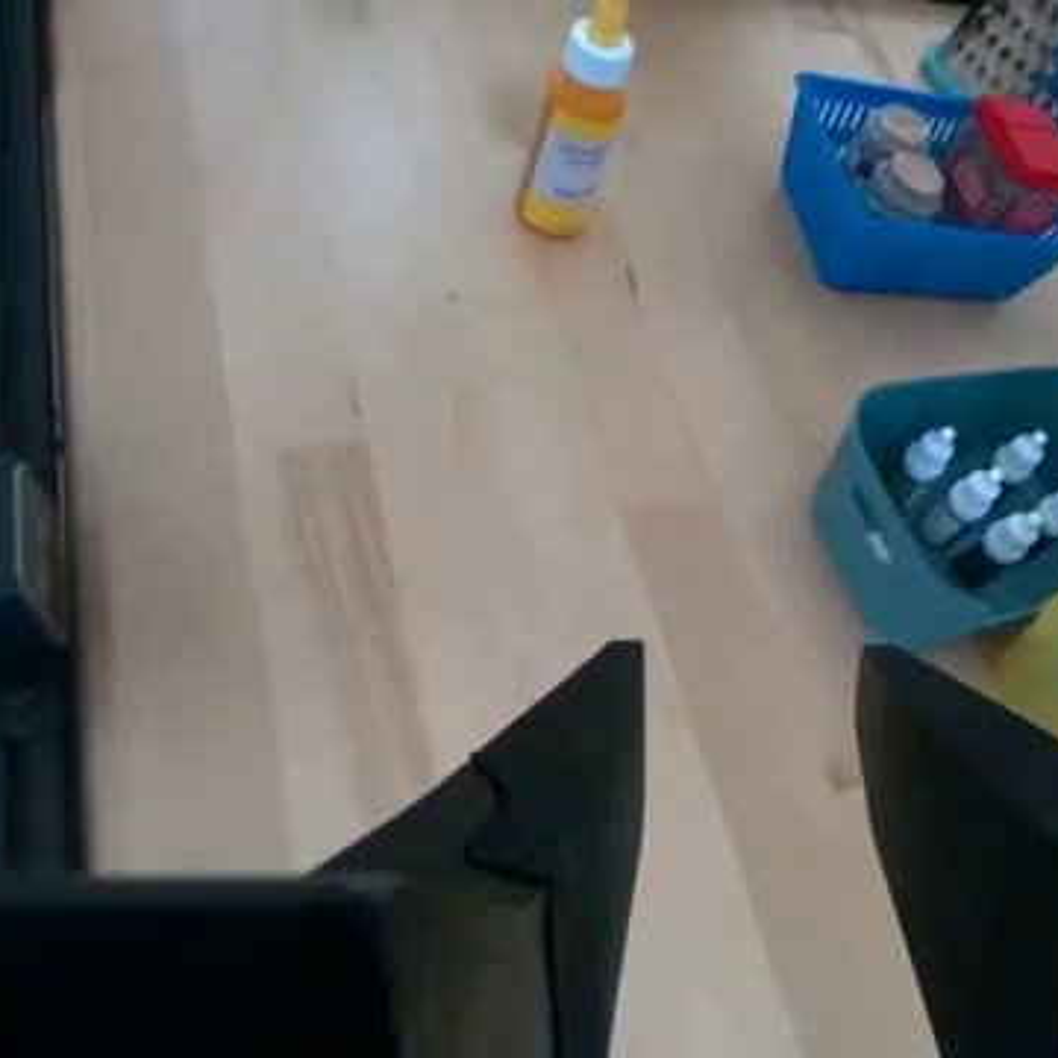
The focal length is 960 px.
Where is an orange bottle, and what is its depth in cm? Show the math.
Pixel: (580, 116)
Opposite edges: (544, 107), (618, 125)
Apparent size = √((618 - 544)² + (125 - 107)²) = 76 px
Real size ≈ 3.2 cm
Distance from the camera = focal length · real size / apparent size = 960 · 3.2 / 76 = 40.4 cm
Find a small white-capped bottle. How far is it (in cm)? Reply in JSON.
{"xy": [927, 454], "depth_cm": 40.7}
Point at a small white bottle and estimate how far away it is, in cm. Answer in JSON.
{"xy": [974, 495], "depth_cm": 40.5}
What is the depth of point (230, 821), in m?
0.287
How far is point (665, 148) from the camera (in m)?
0.523
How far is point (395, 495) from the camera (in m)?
0.360
